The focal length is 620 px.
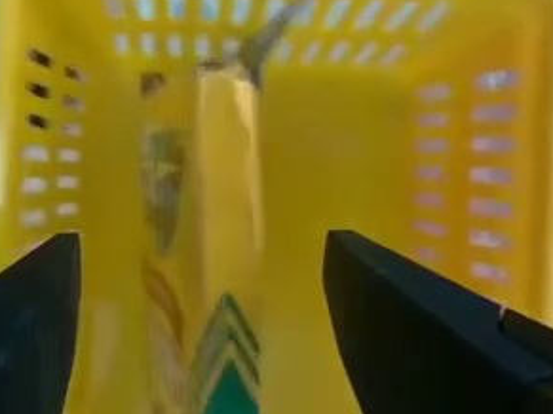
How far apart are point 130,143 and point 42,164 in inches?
1.45

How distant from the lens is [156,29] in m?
0.143

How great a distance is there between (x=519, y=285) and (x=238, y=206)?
7.4 centimetres

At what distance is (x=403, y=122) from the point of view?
181mm

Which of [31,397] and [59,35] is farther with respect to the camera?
[59,35]

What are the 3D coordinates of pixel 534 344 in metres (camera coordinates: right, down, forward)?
(0.028, 0.015, 0.075)

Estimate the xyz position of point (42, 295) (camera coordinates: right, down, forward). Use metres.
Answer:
(-0.030, 0.011, 0.076)

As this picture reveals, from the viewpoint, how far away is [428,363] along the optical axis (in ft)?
0.267

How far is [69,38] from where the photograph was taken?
13.7 cm

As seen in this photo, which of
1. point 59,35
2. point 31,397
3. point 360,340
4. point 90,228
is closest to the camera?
point 31,397

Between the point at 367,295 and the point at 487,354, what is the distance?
0.025m

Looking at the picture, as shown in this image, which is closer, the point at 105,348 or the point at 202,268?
the point at 202,268

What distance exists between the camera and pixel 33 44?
0.121 metres

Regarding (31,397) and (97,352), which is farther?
(97,352)

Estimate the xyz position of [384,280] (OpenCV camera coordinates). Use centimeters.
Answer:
(1.4, 1.0, 9.1)

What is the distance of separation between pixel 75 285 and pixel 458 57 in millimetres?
115

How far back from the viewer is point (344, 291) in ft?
0.340

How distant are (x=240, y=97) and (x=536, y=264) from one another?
3.03 inches

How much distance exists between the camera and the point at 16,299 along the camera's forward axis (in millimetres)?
73

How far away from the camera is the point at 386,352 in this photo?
3.60 inches

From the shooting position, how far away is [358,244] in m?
0.104

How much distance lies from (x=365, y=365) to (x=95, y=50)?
0.102m

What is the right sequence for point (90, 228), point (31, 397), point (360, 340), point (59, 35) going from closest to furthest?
point (31, 397) → point (360, 340) → point (59, 35) → point (90, 228)
